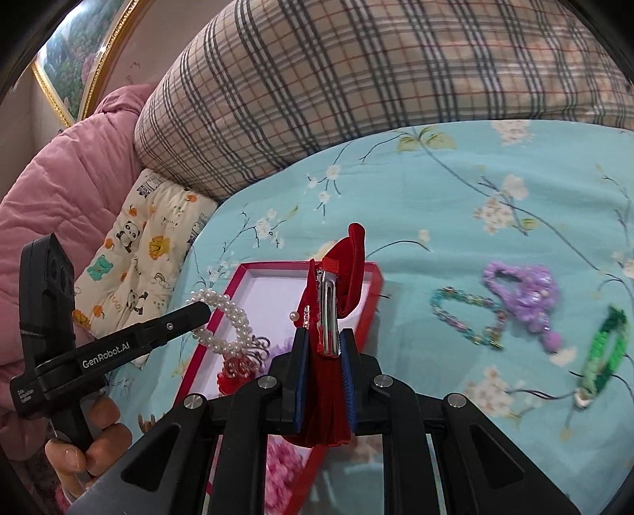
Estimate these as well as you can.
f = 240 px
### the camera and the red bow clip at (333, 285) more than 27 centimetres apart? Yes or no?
No.

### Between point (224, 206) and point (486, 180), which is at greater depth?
Point (224, 206).

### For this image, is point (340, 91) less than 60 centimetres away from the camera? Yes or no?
Yes.

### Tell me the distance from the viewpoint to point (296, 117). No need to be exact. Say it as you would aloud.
Thirty-four centimetres.

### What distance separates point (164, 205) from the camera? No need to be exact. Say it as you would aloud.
Forty-eight centimetres.

